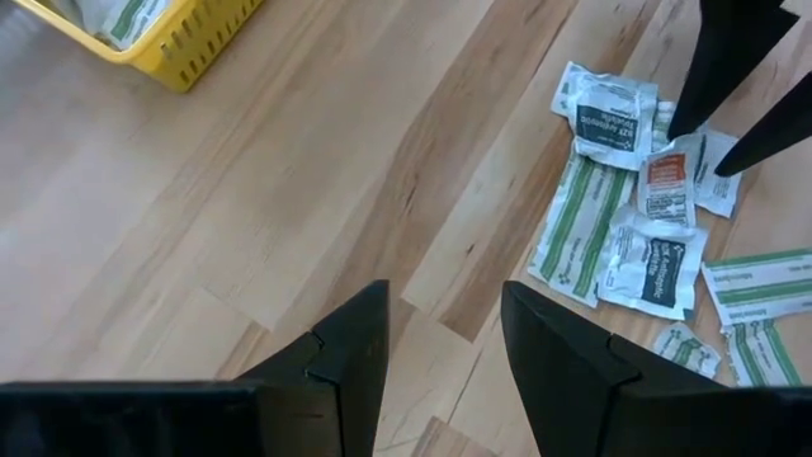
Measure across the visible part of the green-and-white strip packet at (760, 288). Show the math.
True size: about 3.5 cm
Edge pixels: (756, 255), (764, 318)
Size in pixels = sqrt((764 - 756)^2 + (318 - 255)^2) = 64 px
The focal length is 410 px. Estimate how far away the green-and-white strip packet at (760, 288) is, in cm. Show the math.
Depth = focal length * true size / size in pixels = 410 * 3.5 / 64 = 22.4 cm
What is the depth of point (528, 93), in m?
0.24
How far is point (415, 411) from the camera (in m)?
0.20
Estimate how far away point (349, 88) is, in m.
0.23
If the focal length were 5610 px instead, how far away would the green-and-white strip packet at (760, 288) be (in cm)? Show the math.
Depth = focal length * true size / size in pixels = 5610 * 3.5 / 64 = 306.8 cm
